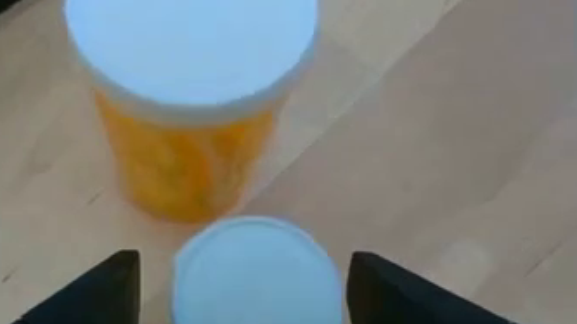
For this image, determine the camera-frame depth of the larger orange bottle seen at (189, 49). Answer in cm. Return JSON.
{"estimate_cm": 10}

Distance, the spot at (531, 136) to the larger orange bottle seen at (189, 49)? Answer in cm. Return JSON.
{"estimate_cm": 13}

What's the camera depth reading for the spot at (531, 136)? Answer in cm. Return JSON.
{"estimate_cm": 19}

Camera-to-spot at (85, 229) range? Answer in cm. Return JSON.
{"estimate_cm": 14}

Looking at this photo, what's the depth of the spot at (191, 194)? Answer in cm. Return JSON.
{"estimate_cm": 13}

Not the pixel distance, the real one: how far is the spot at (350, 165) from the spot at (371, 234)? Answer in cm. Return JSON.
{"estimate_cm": 2}

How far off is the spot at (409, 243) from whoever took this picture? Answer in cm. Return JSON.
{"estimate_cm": 16}

